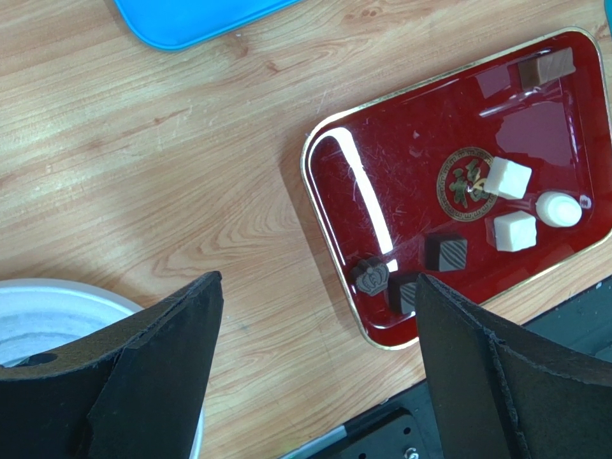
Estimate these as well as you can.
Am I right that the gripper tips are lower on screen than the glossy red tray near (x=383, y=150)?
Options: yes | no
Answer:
yes
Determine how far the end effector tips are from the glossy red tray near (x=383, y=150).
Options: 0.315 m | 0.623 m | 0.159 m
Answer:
0.159 m
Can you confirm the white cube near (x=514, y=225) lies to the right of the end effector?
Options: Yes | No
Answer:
Yes
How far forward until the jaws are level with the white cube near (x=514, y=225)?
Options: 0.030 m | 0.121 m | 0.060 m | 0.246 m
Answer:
0.121 m
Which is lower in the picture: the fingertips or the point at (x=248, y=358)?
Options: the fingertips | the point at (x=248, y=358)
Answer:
the point at (x=248, y=358)
